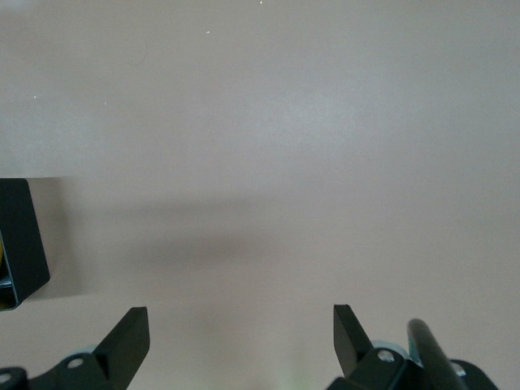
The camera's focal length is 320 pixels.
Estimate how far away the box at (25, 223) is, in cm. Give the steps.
True span ≈ 22.8 cm
Edge pixels: (25, 179), (25, 299)
Apparent span = 299 − 179 = 120 px
Distance = focal length × true span / apparent span = 320 × 22.8 / 120 = 60.8 cm
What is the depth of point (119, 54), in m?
0.585
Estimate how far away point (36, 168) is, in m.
0.619
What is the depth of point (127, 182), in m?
0.622
